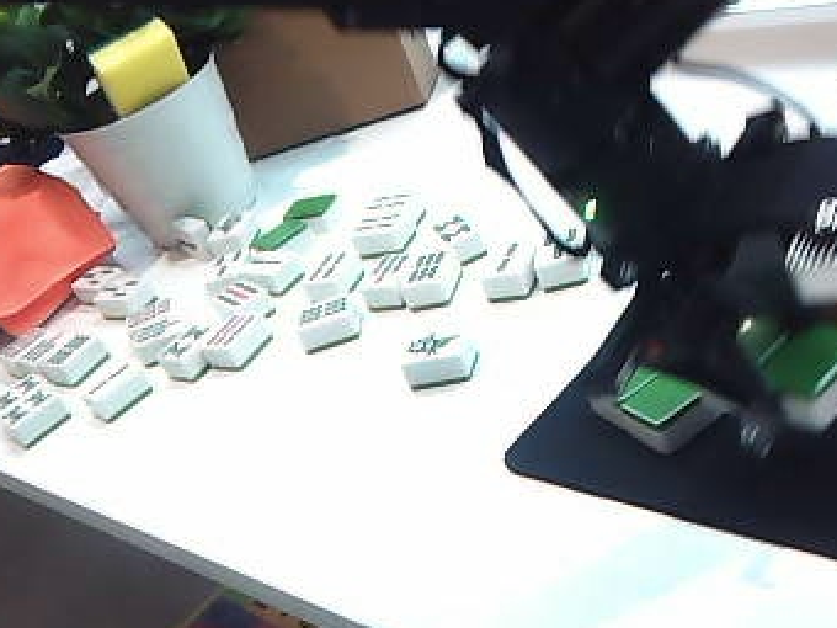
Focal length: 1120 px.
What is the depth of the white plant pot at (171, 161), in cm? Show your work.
True size ≈ 13.4 cm
Edge pixels: (111, 193), (236, 130)
Size in pixels = √((236 − 111)² + (193 − 130)²) = 140 px
Depth = focal length × true size / size in pixels = 1120 × 13.4 / 140 = 107.2 cm
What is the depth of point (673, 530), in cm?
54.5
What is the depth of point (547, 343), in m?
0.714
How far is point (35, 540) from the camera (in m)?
2.216
